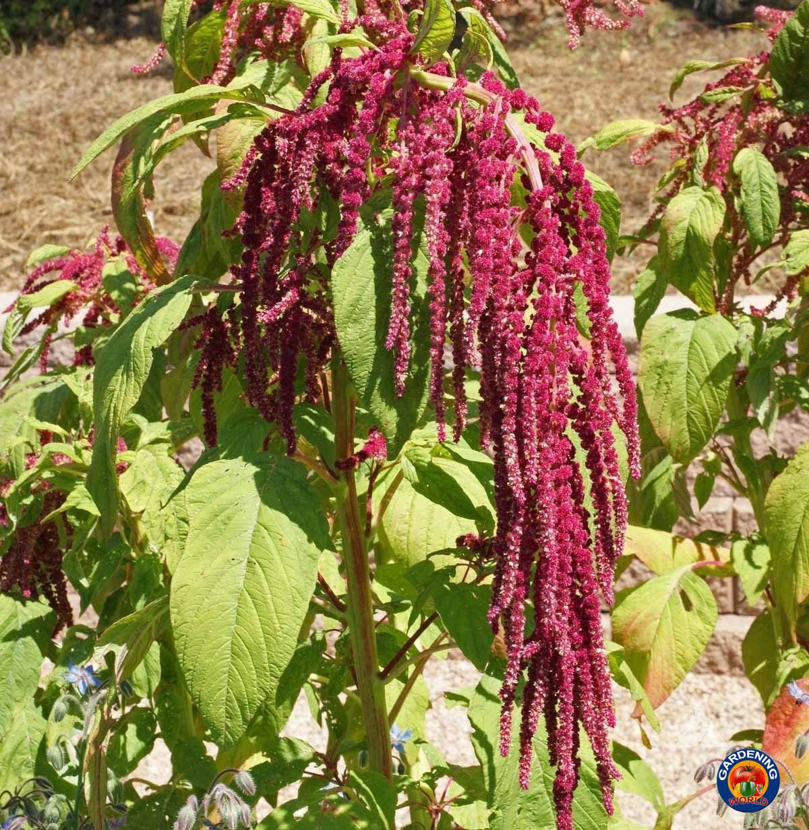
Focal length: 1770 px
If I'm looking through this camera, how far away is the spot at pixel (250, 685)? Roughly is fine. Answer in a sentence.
From the lens, the spot at pixel (250, 685) is about 97 cm away.
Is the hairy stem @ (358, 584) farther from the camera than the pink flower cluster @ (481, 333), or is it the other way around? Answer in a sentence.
As for the hairy stem @ (358, 584) and the pink flower cluster @ (481, 333), the farther away is the hairy stem.
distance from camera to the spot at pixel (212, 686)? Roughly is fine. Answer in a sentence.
Seen from the camera, the spot at pixel (212, 686) lies at a depth of 97 cm.
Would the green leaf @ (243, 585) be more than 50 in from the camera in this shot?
no
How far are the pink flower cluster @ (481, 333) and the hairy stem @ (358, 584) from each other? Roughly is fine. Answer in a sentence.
Going straight from the pink flower cluster @ (481, 333) to the hairy stem @ (358, 584) covers 26 cm.
